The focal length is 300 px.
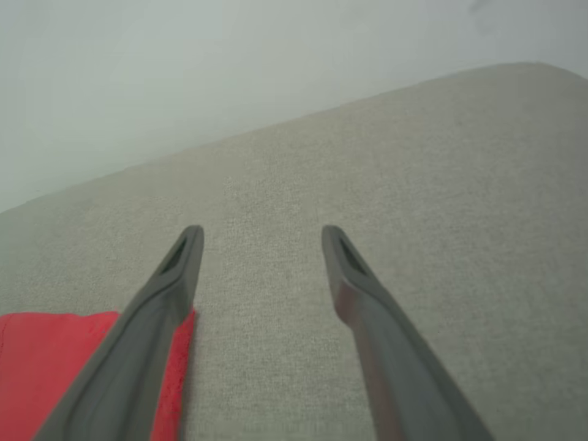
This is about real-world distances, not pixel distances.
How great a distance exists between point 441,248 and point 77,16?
70.3 centimetres

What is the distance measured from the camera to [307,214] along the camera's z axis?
0.959ft

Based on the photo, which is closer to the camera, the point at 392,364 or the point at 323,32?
the point at 392,364

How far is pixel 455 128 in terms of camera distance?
1.095 feet

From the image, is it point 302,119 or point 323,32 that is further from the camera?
point 323,32

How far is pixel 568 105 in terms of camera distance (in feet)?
1.066

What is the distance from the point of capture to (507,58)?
59.6 centimetres

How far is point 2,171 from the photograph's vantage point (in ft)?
2.392

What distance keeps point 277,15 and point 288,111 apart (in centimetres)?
18.1

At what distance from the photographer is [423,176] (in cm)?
29.4

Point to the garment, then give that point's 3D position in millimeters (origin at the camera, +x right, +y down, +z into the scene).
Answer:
(29, 367), at (-239, 135, 240)

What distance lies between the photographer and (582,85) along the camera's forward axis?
350 millimetres

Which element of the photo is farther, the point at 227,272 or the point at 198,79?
the point at 198,79

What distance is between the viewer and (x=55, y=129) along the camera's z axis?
0.649 metres

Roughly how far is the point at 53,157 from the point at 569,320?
96.9 centimetres

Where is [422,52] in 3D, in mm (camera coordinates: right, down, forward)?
(242, -319, 583)

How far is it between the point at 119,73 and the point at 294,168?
0.487 metres

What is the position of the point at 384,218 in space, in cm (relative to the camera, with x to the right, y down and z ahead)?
(7.8, -0.2, 27.0)
